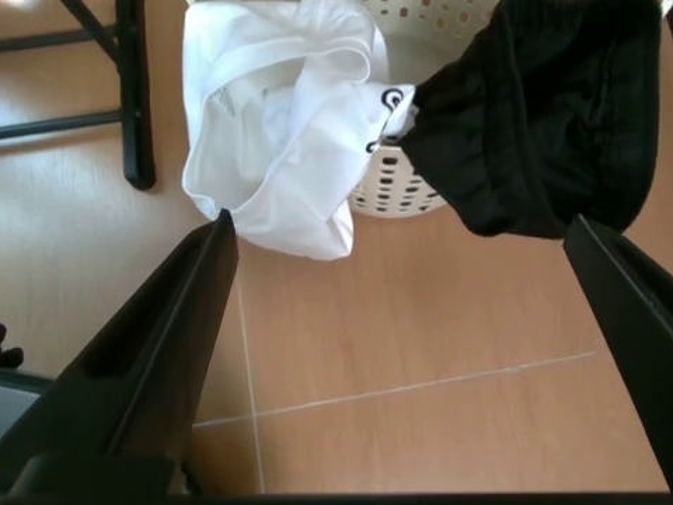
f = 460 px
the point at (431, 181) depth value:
416 millimeters.
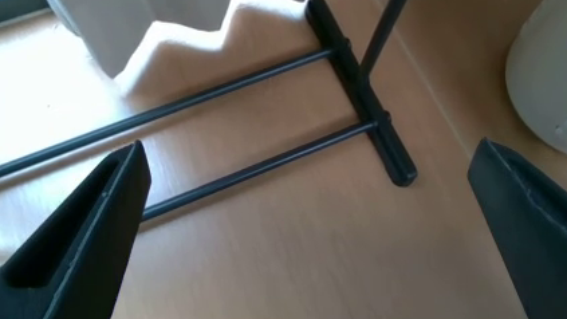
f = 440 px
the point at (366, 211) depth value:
757 millimeters.
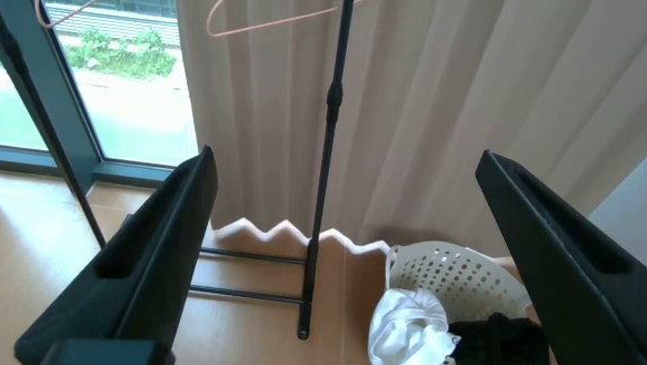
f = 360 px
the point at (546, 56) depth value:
905 millimeters.
